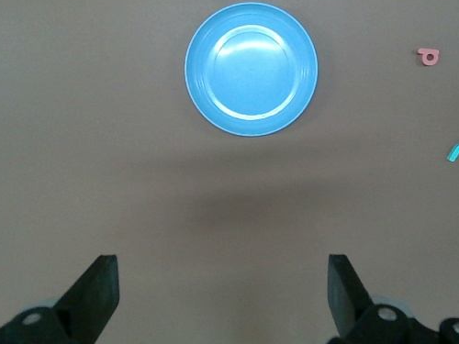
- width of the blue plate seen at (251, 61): 0.197 metres
